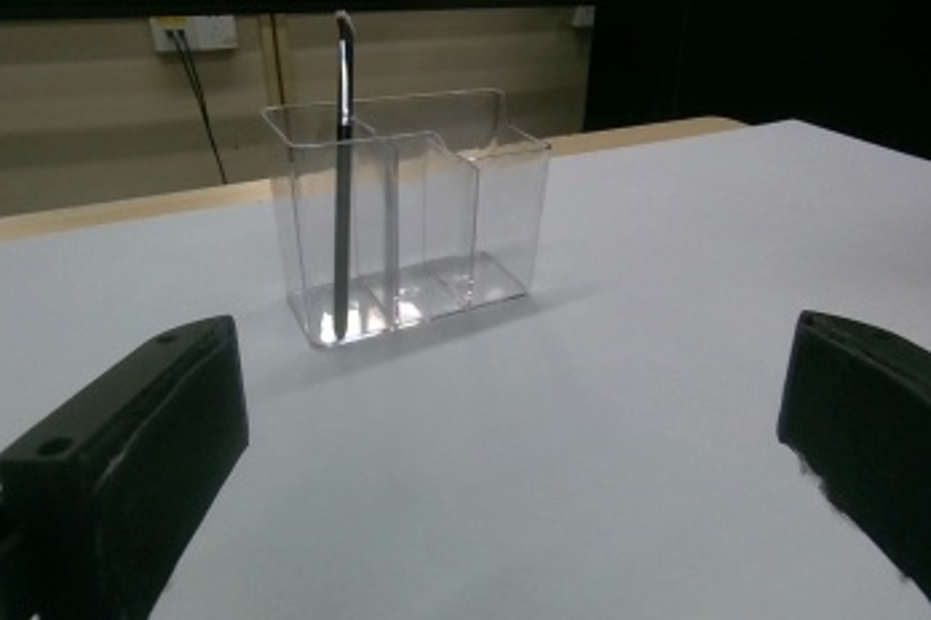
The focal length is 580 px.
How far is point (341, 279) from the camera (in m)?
0.265
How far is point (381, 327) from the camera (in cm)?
28.9
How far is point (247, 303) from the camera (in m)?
0.313
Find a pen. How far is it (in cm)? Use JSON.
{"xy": [343, 239], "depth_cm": 25.5}
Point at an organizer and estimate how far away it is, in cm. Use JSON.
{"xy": [448, 167], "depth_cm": 25.9}
